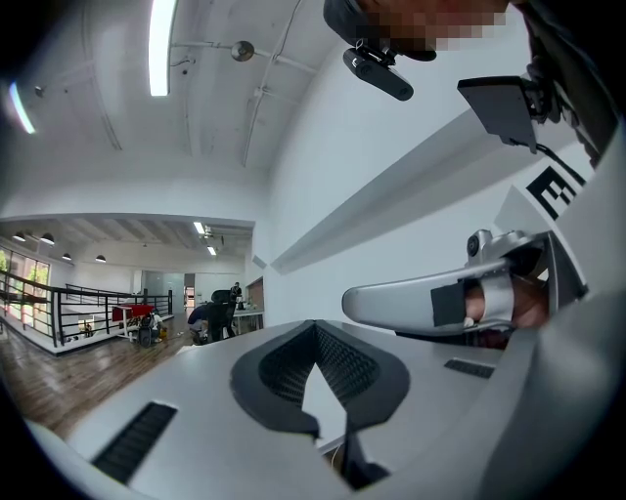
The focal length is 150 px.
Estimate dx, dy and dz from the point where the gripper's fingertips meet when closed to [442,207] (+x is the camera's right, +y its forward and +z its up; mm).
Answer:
(462, 311, 206)

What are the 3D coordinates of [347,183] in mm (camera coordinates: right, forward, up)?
(166, 648, 314)

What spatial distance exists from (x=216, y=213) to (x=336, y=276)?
1841 mm

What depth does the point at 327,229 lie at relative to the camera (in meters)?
0.942

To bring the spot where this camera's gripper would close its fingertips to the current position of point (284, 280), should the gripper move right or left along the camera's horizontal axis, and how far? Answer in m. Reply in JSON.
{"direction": "left", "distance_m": 0.360}

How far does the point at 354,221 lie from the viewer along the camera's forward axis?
0.813 meters

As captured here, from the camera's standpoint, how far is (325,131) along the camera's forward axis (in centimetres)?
84.6

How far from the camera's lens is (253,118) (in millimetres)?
1404

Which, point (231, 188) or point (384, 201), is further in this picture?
point (231, 188)

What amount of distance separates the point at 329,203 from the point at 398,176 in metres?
0.376

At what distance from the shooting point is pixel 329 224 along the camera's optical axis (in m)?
0.875

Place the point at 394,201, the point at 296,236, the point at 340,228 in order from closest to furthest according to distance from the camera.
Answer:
the point at 394,201, the point at 340,228, the point at 296,236

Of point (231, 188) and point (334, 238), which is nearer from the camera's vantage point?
point (334, 238)

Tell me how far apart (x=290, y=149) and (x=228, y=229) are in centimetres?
303.4

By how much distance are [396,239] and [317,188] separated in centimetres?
56.9

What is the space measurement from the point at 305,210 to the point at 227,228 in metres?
3.379

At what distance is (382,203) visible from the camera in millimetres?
652

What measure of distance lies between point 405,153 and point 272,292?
6.181 ft

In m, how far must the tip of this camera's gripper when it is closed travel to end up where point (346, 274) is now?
0.785

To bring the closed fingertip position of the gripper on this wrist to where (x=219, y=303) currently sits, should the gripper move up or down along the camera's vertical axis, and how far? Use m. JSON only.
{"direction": "down", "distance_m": 0.707}

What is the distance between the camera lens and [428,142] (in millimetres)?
331

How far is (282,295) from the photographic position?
1816mm

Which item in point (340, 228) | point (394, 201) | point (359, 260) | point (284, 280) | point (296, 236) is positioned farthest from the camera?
point (284, 280)

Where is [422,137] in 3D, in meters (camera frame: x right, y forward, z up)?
(0.347, 0.334, 0.358)

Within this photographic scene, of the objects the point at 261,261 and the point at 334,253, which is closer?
the point at 334,253

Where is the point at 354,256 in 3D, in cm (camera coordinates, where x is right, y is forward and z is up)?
(23.8, 81.4, -3.8)

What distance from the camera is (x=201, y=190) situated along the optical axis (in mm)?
1741
